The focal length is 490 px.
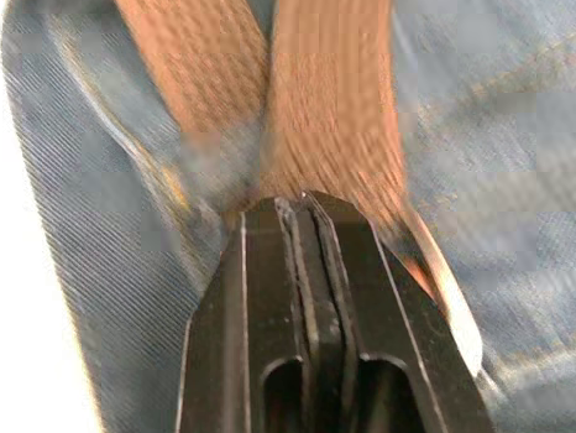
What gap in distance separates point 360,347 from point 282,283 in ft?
0.041

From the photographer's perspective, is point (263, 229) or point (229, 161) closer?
point (263, 229)

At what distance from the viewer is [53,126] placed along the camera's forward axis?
4.18 inches

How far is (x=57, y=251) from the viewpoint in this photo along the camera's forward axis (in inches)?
3.98

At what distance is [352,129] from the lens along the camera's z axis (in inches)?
3.71

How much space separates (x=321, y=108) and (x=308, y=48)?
1.3 cm

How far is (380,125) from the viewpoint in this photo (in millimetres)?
95

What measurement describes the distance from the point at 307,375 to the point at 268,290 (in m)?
0.011

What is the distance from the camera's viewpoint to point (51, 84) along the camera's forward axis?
10.7 centimetres

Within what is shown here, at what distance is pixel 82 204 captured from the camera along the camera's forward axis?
10.3 centimetres

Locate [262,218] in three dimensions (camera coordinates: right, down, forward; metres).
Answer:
(-0.004, 0.000, 0.074)

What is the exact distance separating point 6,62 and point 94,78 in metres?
0.024

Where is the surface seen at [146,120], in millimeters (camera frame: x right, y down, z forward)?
(-30, -20, 102)

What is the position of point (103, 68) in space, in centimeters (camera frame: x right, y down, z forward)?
(-4.1, -3.3, 10.5)

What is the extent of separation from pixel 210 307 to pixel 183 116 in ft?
0.161

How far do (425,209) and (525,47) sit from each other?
0.167 feet

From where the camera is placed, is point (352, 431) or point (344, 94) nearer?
point (352, 431)

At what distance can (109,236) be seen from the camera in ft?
0.334

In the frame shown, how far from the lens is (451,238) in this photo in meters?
0.108

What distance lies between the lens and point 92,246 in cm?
10.2
